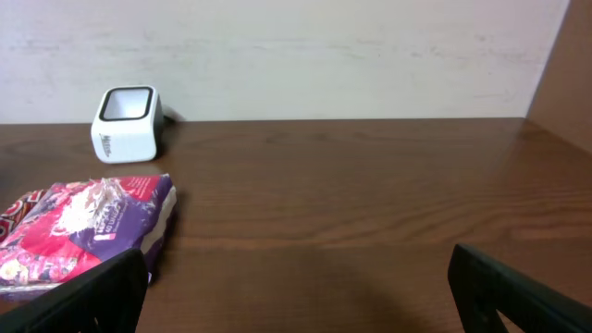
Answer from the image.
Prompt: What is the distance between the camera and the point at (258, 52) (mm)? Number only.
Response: 536

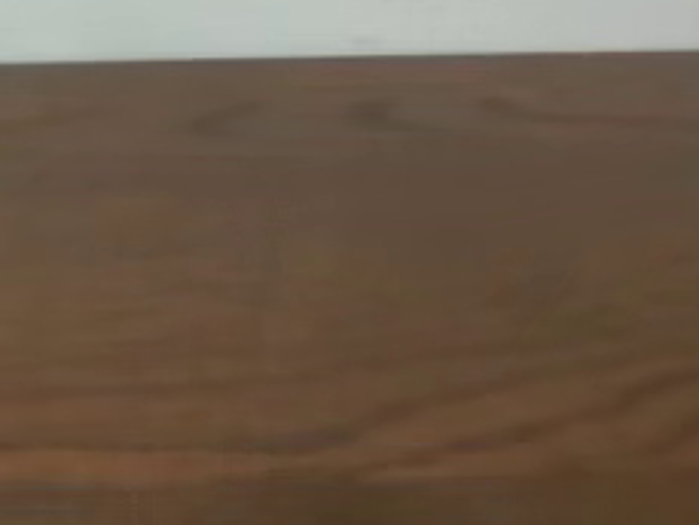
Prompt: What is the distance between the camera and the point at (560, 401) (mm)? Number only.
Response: 354

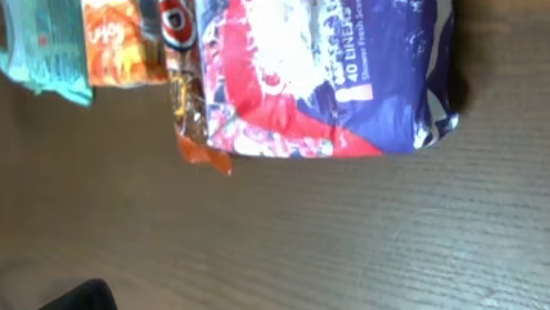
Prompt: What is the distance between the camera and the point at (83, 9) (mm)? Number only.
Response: 338

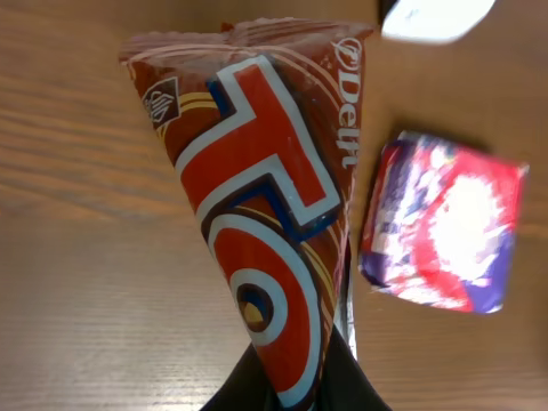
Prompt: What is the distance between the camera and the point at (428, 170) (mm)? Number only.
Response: 284

